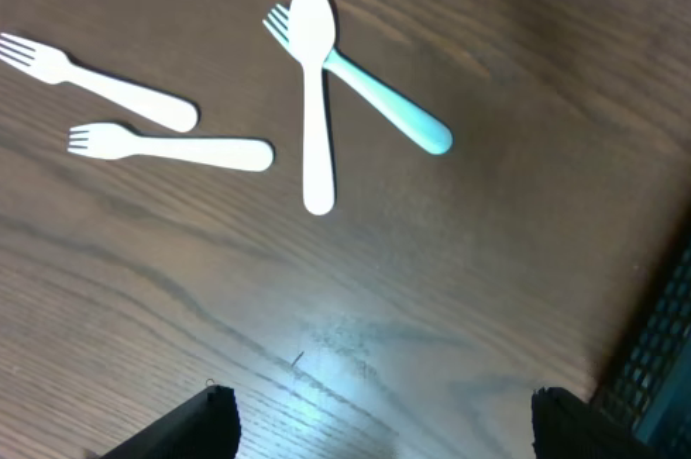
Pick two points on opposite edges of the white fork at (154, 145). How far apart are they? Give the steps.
Actual span ≈ 16.0 cm
Edge pixels: (69, 137), (272, 157)
Span in the image = √((272 - 69)² + (157 - 137)²) = 204 px
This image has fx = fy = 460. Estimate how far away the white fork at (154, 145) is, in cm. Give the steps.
Distance from the camera = focal length × actual span / span in the image = 460 × 16.0 / 204 = 36.1 cm
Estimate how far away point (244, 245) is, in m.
0.340
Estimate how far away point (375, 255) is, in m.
0.334
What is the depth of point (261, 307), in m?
0.340
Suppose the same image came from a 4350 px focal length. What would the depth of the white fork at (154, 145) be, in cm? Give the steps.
Distance from the camera = focal length × actual span / span in the image = 4350 × 16.0 / 204 = 341.2 cm
